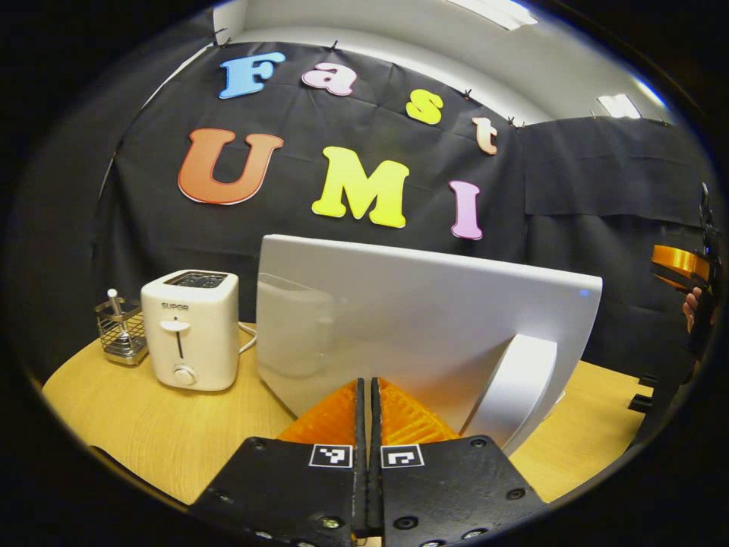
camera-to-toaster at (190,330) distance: 23.0 cm
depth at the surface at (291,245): 23.3 cm
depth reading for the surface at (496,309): 10.7 cm
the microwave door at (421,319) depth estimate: 13.5 cm
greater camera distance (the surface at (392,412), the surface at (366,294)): The surface at (366,294)
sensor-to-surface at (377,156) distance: 77.7 cm
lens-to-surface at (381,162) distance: 78.5 cm
